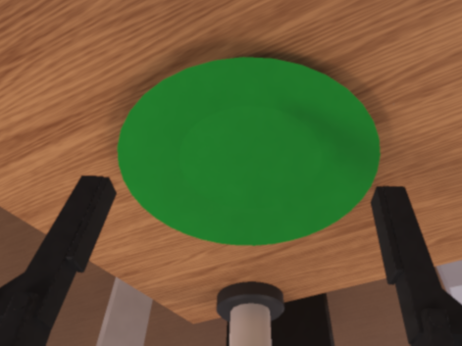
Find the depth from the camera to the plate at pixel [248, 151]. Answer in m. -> ~0.284 m
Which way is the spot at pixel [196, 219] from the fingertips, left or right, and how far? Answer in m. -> left 0.059 m
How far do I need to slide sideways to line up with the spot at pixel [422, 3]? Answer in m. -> right 0.098 m
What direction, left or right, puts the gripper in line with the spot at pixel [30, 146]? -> left
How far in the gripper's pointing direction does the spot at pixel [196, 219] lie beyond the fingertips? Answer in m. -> ~0.097 m
